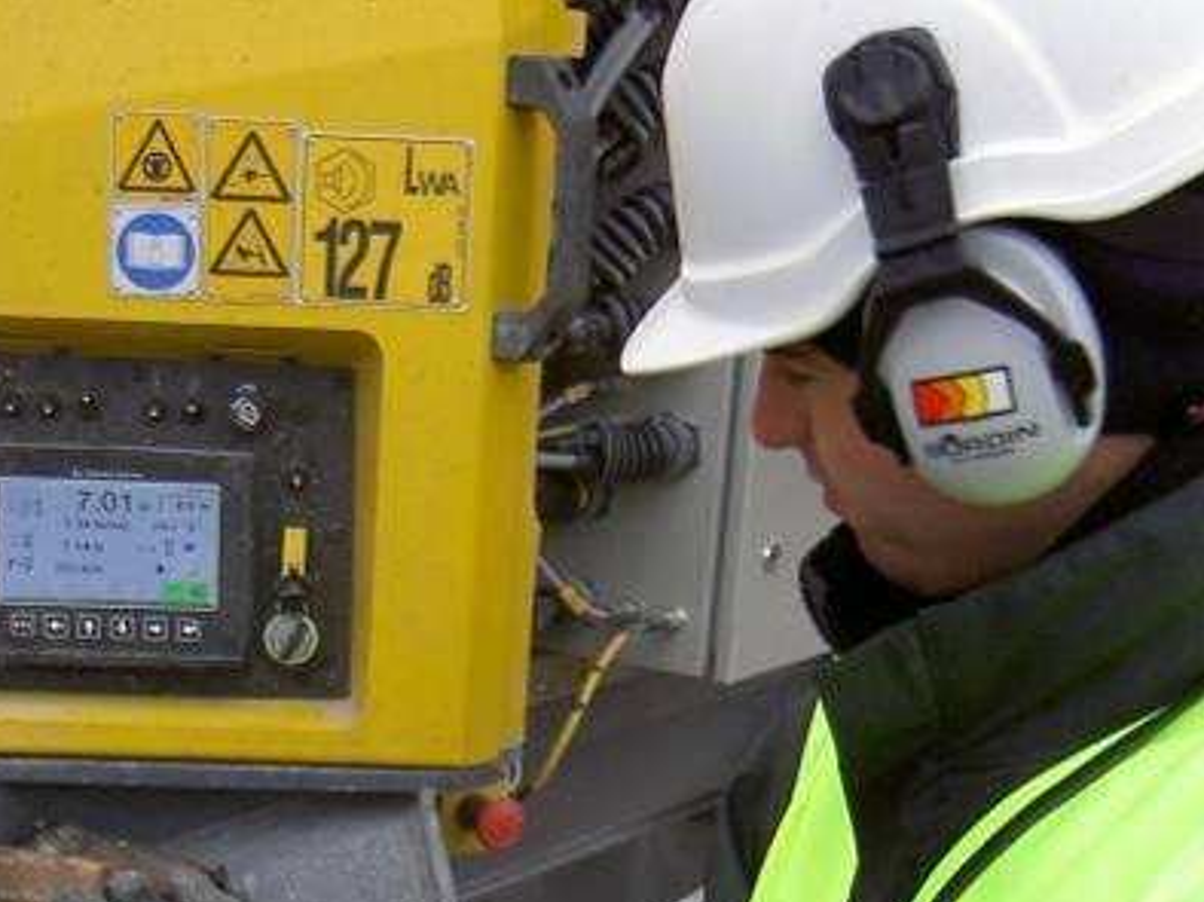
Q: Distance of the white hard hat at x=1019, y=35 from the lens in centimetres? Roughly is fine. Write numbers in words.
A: one hundred forty-four centimetres
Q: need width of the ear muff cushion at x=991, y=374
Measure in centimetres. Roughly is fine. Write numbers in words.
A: nine centimetres
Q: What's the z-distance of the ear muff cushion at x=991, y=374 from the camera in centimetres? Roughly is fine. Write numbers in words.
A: one hundred forty-two centimetres
